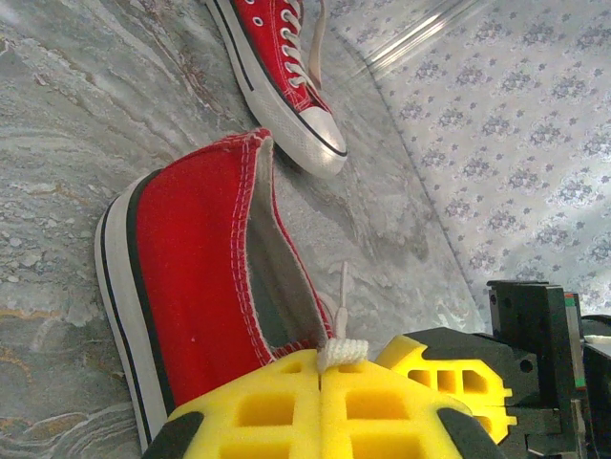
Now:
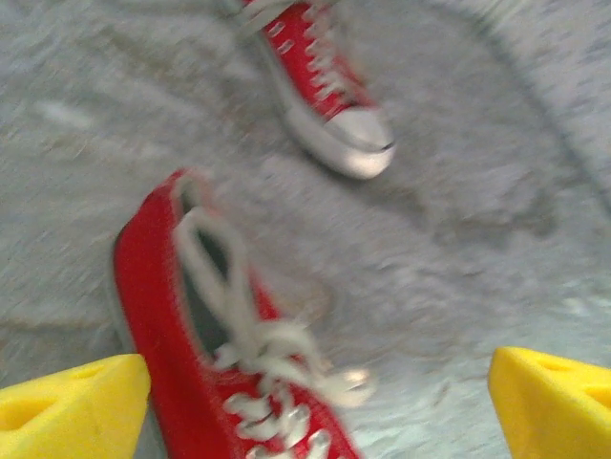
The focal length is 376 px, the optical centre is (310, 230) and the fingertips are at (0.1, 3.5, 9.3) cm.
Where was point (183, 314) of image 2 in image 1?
[252, 299]
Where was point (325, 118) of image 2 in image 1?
[298, 107]
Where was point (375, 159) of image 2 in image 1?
[337, 162]
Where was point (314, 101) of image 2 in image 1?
[287, 87]
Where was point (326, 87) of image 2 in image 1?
[298, 77]
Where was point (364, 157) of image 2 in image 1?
[331, 157]
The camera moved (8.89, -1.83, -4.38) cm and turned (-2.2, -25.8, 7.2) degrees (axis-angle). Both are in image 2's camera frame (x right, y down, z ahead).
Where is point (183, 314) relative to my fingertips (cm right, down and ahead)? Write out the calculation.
In image 1: (252, 299)
Lens distortion: small
With the camera's turn undone = (252, 299) rotated by (2.2, 25.8, -7.2) degrees = (433, 282)
Shift in x = 433 - 183 = 250 px
Pixels from centre = 433 - 310 = 123 px
Depth = (focal length * move right - pixels from centre * move ahead) / shift = (376 * 8.89 - 123 * (-4.38)) / 250 = (3342.64 - (-538.74)) / 250 = 3881.38 / 250 = 15.5 cm
Right of the camera = (x - centre x) * depth / focal length = (183 - 310) * 15.5 / 376 = -5.2 cm
Down from the camera = (y - centre y) * depth / focal length = (314 - 230) * 15.5 / 376 = 3.5 cm
Offset = (right, down, depth) - fingertips = (-5.2, 3.5, 15.5) - (0.1, 3.5, 9.3) = (-5.3, 0.0, 6.2) cm
Is that point where the fingertips would close? no
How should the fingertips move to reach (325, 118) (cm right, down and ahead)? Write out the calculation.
In image 1: (298, 107)
Lens distortion: small
With the camera's turn undone = (298, 107) rotated by (2.2, 25.8, -7.2) degrees = (459, 71)
Shift in x = 459 - 325 = 134 px
Pixels from centre = 459 - 310 = 149 px
Depth = (focal length * move right - pixels from centre * move ahead) / shift = (376 * 8.89 - 149 * (-4.38)) / 134 = (3342.64 - (-652.62)) / 134 = 3995.26 / 134 = 29.8 cm
Right of the camera = (x - centre x) * depth / focal length = (325 - 310) * 29.8 / 376 = 1.2 cm
Down from the camera = (y - centre y) * depth / focal length = (118 - 230) * 29.8 / 376 = -8.9 cm
Offset = (right, down, depth) - fingertips = (1.2, -8.9, 29.8) - (0.1, 3.5, 9.3) = (1.1, -12.4, 20.5) cm
Is that point where the fingertips would close? no
